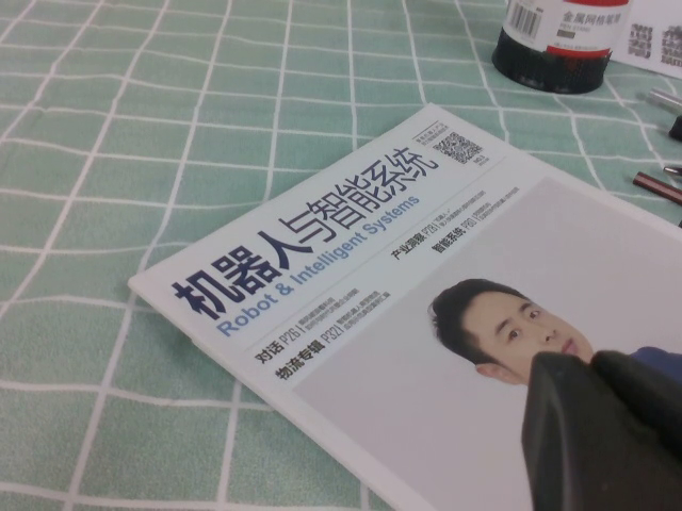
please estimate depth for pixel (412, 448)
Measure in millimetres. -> 209
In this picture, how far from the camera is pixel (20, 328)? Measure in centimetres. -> 23.5
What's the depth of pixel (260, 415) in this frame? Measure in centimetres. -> 21.7
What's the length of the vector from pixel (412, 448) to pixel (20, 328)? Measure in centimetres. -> 14.5
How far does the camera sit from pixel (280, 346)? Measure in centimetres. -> 23.5
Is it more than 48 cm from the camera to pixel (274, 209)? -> No.
